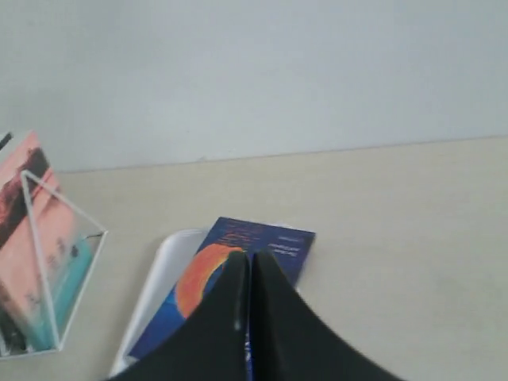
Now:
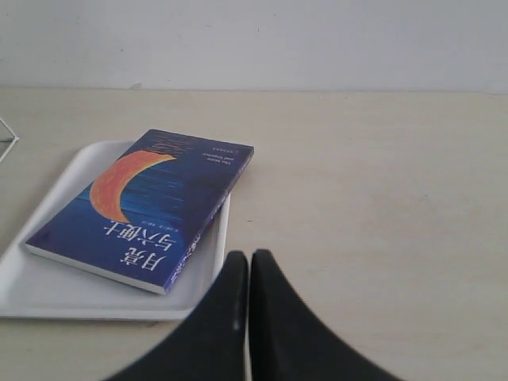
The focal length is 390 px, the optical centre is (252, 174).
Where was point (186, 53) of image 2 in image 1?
[243, 128]
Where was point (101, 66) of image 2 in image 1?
[168, 146]
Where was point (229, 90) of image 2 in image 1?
[286, 155]
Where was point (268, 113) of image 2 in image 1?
[326, 181]
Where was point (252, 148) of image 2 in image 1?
[314, 234]
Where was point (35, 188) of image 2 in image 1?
[128, 288]
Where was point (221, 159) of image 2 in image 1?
[287, 251]
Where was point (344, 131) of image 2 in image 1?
[404, 198]
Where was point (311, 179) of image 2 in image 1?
[376, 263]
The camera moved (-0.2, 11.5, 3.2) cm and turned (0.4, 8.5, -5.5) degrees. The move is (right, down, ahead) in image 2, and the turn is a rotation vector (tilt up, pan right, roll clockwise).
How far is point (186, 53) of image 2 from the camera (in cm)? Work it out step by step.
In image 1: (243, 128)
Lens distortion: small
Corrected for the turn = (243, 128) rotated by (-0.4, -8.5, 5.5) degrees = (189, 127)
Parallax in y = 127 − 53 = 74 px
Pixels from centre = 127 − 174 = -47 px
Depth = (focal length × move down − pixels from centre × move ahead) ÷ parallax = (390 × 11.5 − (-47) × 3.2) ÷ 74 = (4485 − (-150.4)) ÷ 74 = 4635.4 ÷ 74 = 62.6 cm
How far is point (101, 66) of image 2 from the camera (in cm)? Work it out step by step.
In image 1: (168, 146)
Lens distortion: small
Corrected for the turn = (168, 146) rotated by (-0.4, -8.5, 5.5) degrees = (108, 136)
Parallax in y = 136 − 66 = 70 px
Pixels from centre = 136 − 174 = -38 px
Depth = (focal length × move down − pixels from centre × move ahead) ÷ parallax = (390 × 11.5 − (-38) × 3.2) ÷ 70 = (4485 − (-121.6)) ÷ 70 = 4606.6 ÷ 70 = 65.8 cm
